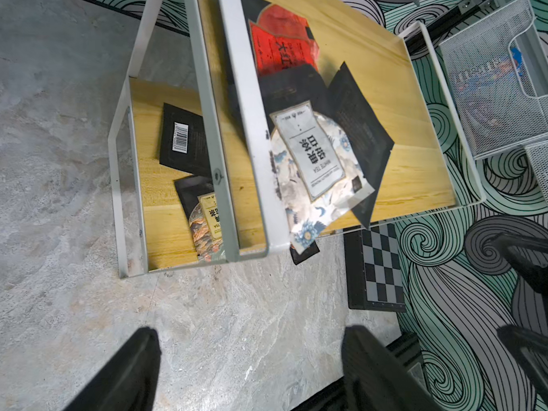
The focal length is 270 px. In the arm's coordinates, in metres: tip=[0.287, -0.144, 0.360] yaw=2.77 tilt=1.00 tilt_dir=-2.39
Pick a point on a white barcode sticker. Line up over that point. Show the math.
White barcode sticker: pixel (180, 128)
Going straight down, the gripper lands at: (105, 316)
Gap right in the picture ~ 0.021 m
Gap up in the picture ~ 0.189 m
Picture right, in the arm's axes = (cos(yaw), sin(yaw)) = (cos(2.77), sin(2.77)) = (-0.932, 0.363)
Picture up, in the arm's axes = (-sin(yaw), cos(yaw)) = (-0.363, -0.932)
Move = gap right * picture right + gap up * picture up = 0.021 * (-0.932, 0.363) + 0.189 * (-0.363, -0.932) = (-0.088, -0.169) m
Goal = tip + move = (0.287, -0.144) + (-0.088, -0.169) = (0.199, -0.313) m
Length of the move = sqrt((-0.088)**2 + (-0.169)**2) = 0.191 m
Lined up before moving (within 0.02 m)? 0.191 >= 0.02, so no
